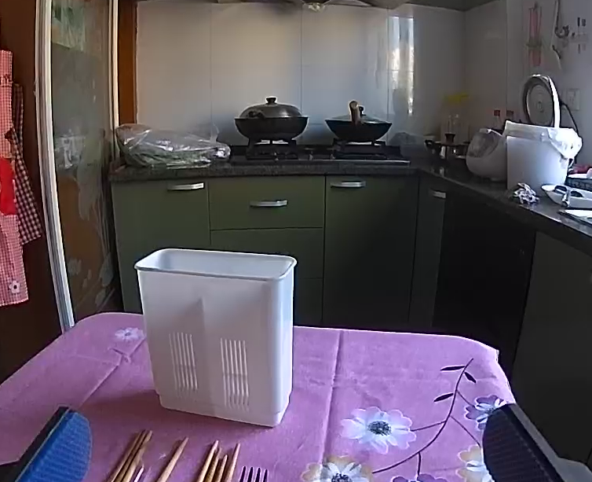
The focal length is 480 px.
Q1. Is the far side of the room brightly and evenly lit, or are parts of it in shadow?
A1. Parts of it are in shadow, especially the dark lower cabinets on the right.

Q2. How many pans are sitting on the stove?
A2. There are two pans on the stove.

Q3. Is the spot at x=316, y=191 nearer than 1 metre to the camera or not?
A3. No

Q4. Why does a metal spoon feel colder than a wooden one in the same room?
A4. Metal conducts heat away from your hand faster than wood does.

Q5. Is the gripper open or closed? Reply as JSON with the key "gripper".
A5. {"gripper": "open"}

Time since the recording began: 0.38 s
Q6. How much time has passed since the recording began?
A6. 0.38 s

